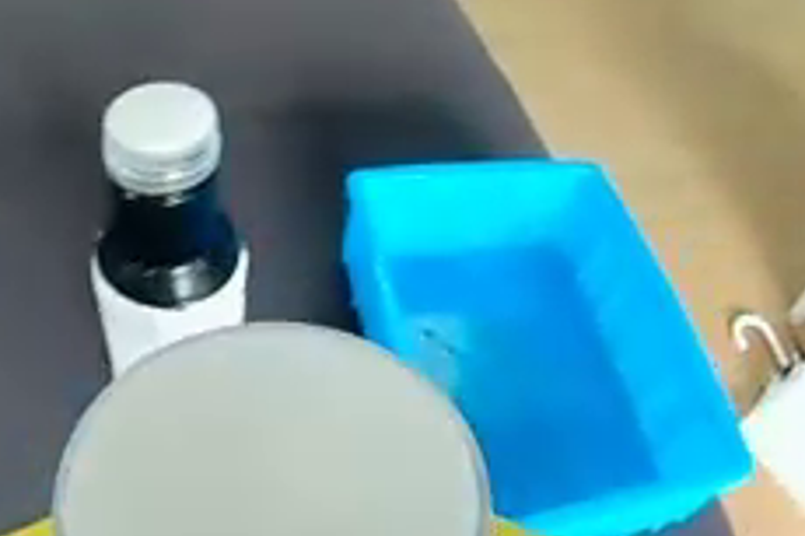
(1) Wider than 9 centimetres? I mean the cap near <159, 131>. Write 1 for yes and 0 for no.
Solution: 0
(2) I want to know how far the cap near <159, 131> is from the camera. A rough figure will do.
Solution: about 25 centimetres
